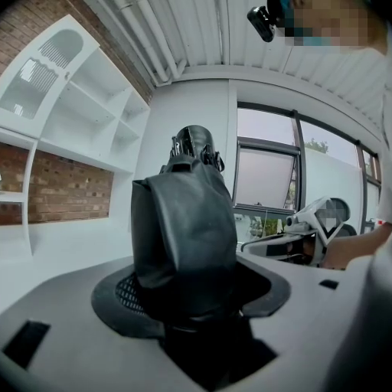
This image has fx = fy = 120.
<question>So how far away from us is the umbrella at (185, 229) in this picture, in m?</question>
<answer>It's about 0.063 meters away.</answer>
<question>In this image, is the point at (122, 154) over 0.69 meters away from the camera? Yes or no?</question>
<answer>yes</answer>
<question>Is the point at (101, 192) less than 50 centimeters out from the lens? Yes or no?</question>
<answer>no</answer>
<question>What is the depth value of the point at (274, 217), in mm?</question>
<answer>1212 millimeters from the camera.</answer>
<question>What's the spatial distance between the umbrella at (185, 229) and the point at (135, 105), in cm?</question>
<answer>Looks like 126.9 centimeters.</answer>
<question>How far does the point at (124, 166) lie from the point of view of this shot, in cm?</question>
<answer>The depth is 77.5 centimeters.</answer>
